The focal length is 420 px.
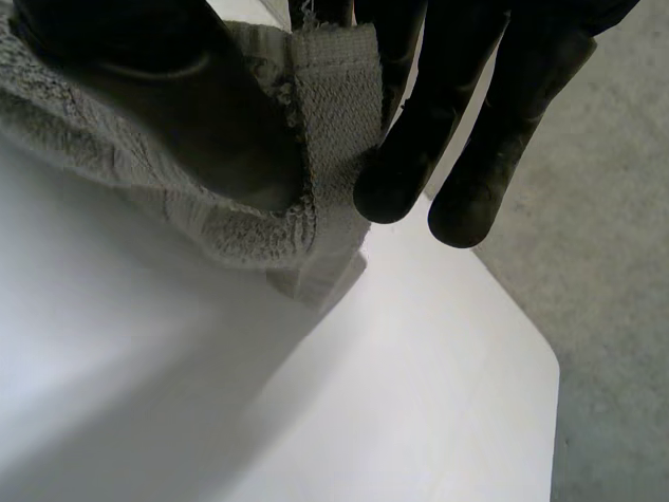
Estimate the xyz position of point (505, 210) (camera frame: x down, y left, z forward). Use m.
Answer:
(-0.066, -0.279, 0.679)

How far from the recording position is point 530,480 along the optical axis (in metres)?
0.433

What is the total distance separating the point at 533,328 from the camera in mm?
686

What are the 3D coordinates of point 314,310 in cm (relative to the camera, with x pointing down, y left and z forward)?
(4.9, 1.7, 34.9)

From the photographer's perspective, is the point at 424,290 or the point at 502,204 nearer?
the point at 424,290

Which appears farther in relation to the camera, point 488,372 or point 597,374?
point 597,374

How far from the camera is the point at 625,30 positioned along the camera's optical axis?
0.546 meters

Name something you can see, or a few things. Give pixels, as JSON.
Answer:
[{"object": "banded hem", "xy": [329, 115]}]

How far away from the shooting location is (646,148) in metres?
0.567

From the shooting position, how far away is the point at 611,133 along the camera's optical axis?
58.2 cm

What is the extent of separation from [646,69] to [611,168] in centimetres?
13.1

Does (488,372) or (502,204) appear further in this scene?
(502,204)

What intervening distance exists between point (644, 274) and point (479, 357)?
31.2 cm

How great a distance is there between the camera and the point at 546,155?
62.8cm

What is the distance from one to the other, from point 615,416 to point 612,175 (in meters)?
0.389

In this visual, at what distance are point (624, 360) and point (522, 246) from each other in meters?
0.231

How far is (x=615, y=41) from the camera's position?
1.813 feet

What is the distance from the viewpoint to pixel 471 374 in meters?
0.467
